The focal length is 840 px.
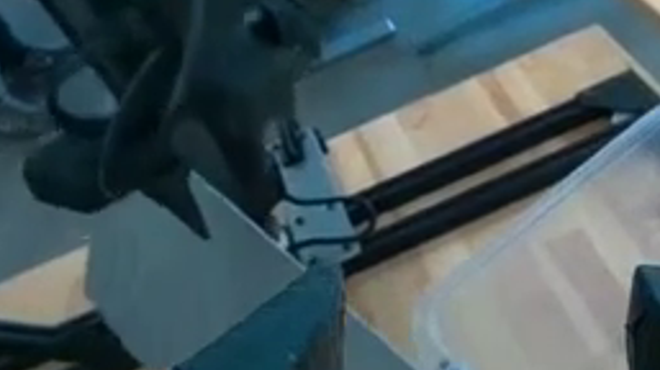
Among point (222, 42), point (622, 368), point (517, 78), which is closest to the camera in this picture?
point (222, 42)

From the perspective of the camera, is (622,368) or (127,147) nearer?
(127,147)

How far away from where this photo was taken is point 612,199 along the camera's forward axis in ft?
2.270

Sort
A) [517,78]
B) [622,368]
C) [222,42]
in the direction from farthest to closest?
1. [517,78]
2. [622,368]
3. [222,42]

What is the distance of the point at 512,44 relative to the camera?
2.321m

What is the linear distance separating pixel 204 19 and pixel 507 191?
1.295ft

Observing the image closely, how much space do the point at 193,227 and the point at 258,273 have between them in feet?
0.176

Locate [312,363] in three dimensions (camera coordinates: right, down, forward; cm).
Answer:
(-0.1, 1.8, 8.4)

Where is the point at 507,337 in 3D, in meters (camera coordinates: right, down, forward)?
(0.137, 0.117, 0.633)

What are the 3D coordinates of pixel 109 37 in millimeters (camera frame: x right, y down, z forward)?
(-113, -77, 446)

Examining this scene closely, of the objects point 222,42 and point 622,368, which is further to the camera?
point 622,368

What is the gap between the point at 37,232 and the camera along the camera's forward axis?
2.437 m

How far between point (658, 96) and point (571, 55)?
0.433ft

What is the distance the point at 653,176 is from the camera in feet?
2.278

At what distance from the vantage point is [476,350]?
63.6 centimetres

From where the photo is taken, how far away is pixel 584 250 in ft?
2.185

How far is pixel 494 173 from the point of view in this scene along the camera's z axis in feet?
2.492

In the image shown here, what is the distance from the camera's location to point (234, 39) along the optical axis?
1.425ft

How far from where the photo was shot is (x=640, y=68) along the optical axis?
2.537ft

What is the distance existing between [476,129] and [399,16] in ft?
6.190

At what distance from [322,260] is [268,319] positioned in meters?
0.632

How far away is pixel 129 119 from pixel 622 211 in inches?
16.73
